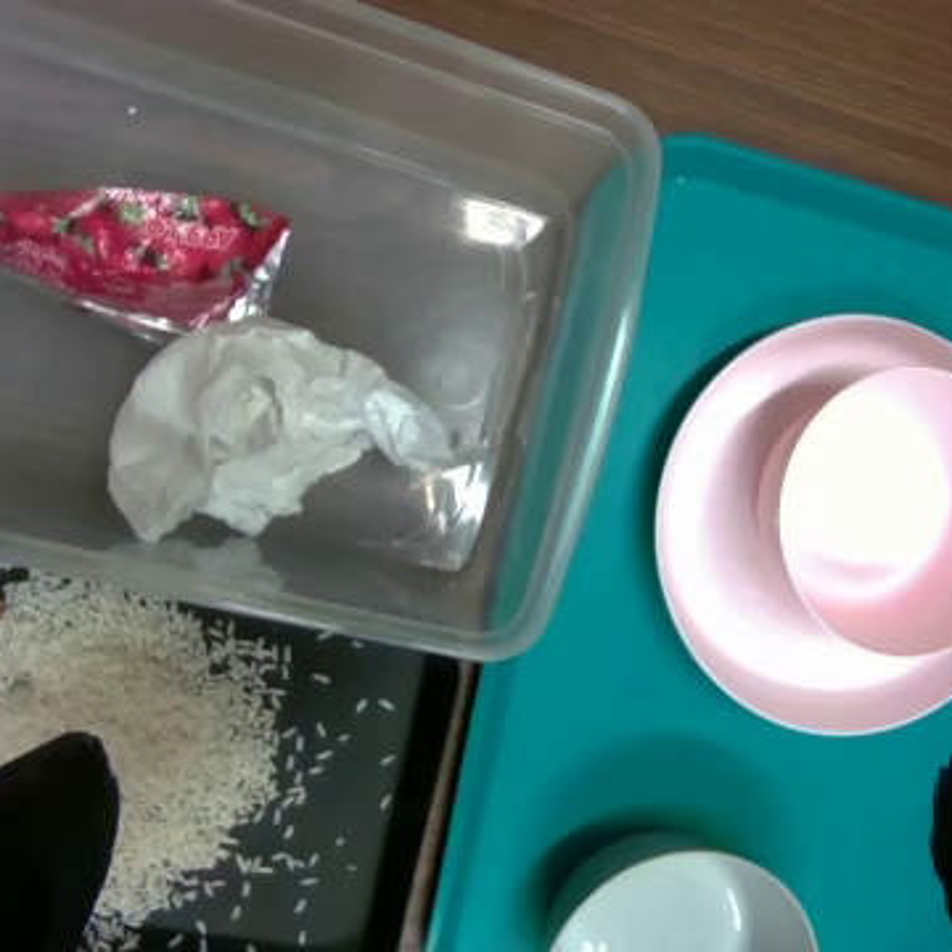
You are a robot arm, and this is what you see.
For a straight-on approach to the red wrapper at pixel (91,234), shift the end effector 16.0 centimetres left and 1.5 centimetres up.
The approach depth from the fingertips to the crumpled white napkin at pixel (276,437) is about 22.4 centimetres.
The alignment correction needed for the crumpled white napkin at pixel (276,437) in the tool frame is 9.4 centimetres left and 5.6 centimetres down.
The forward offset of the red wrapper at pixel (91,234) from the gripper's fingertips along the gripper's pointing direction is 24.9 centimetres.
